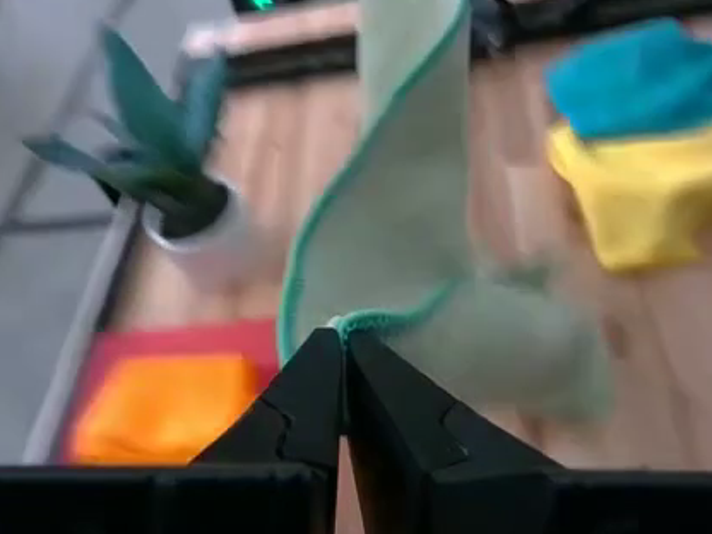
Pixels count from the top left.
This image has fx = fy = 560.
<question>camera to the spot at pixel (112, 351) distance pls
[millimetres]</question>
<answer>About 522 millimetres.</answer>
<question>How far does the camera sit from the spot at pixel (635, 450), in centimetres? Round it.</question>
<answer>About 42 centimetres.</answer>
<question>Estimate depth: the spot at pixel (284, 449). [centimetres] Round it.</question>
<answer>About 6 centimetres.</answer>
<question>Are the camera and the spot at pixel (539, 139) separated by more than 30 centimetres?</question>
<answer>Yes.</answer>
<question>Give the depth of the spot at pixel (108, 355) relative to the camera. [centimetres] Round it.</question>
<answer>About 52 centimetres.</answer>
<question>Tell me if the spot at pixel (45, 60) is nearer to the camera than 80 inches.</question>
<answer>No.</answer>
